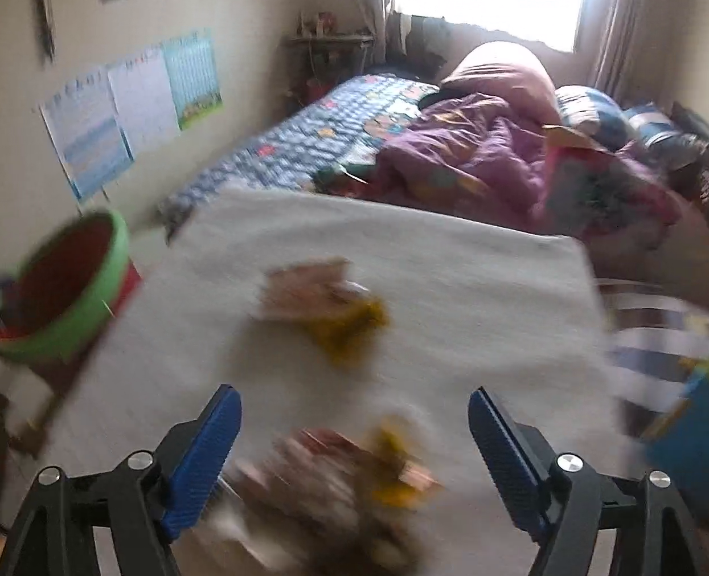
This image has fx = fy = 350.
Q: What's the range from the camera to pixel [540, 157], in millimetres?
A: 1120mm.
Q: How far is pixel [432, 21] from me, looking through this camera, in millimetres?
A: 2079mm.
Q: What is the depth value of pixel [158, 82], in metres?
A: 1.463m.
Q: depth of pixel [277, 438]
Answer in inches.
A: 10.2in.
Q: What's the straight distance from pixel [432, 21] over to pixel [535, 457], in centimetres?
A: 295.7cm.
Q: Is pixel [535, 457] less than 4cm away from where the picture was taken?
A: No.
